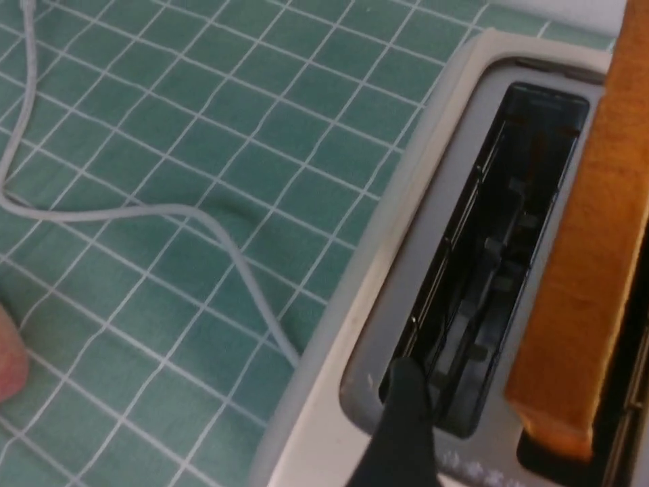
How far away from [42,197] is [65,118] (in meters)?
0.07

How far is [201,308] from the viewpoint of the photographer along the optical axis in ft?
1.31

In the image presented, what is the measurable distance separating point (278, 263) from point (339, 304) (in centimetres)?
20.9

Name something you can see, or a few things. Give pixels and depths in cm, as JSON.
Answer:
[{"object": "upright golden-brown toast slice", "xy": [604, 223], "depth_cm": 14.1}]

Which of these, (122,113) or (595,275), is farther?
(122,113)

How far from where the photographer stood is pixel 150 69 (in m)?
0.51

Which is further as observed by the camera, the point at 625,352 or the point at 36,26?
the point at 36,26

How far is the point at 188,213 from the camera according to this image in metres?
0.43

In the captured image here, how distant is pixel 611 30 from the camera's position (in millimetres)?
444

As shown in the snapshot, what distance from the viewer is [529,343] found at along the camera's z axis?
0.436ft

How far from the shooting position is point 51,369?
1.301 ft

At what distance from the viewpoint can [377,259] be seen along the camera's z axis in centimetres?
19.8

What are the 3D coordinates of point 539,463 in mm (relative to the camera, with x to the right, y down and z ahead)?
(59, 60, 166)

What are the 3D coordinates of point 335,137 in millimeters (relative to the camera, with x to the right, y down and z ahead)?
(8, -77, 445)

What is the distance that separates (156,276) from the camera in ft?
1.37

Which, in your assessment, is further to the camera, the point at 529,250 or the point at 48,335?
the point at 48,335

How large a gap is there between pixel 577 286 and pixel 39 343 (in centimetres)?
36.8

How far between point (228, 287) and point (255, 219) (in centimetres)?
5.2
